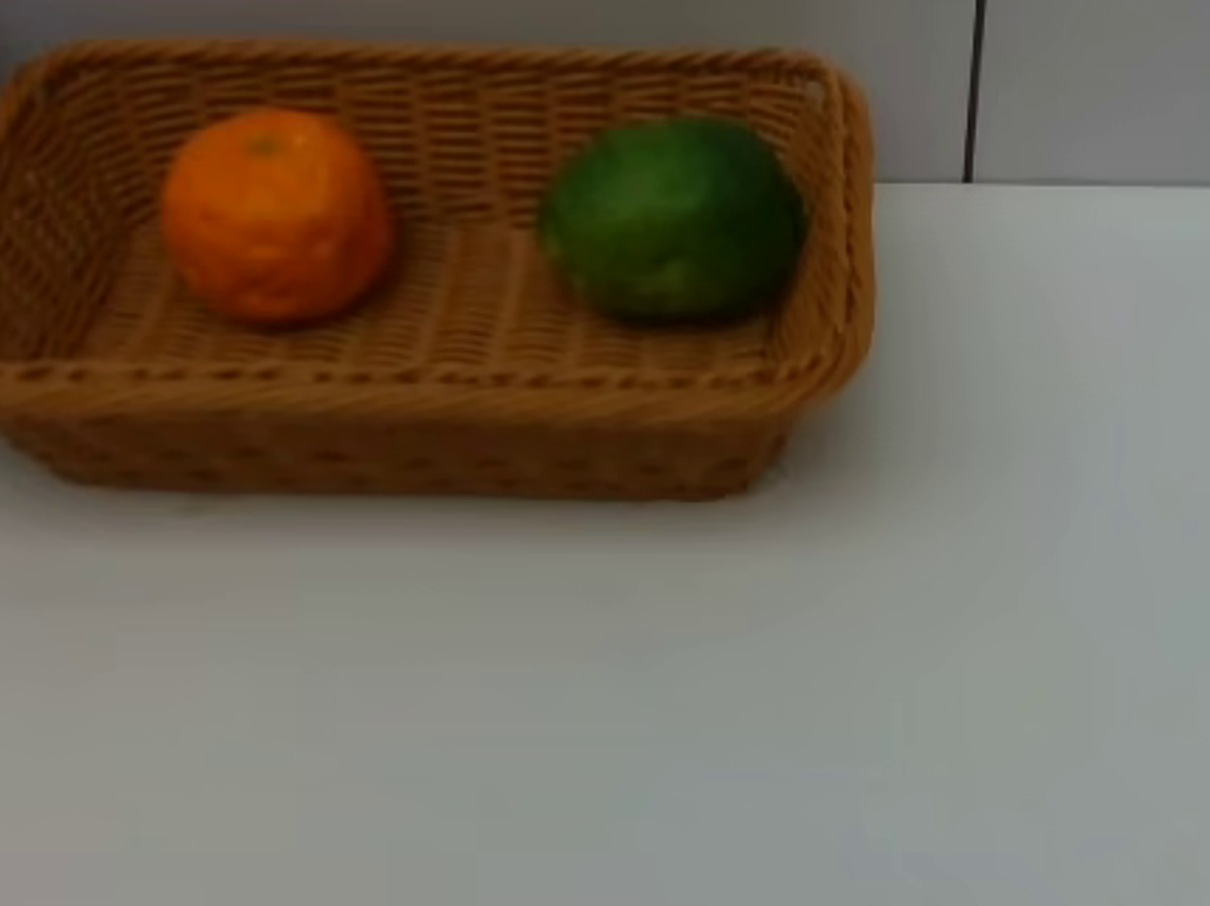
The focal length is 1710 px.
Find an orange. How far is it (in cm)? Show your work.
Pixel: (277, 218)
Edges: (170, 253), (378, 184)
Size in pixels = √((378 − 170)² + (253 − 184)²) = 219 px
Physical size ≈ 7.1 cm
Depth = focal length × physical size / size in pixels = 1710 × 7.1 / 219 = 55.4 cm
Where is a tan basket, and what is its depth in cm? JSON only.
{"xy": [472, 385], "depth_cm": 48.4}
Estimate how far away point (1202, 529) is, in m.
0.540
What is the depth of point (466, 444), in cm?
50.9
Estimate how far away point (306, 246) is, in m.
0.562
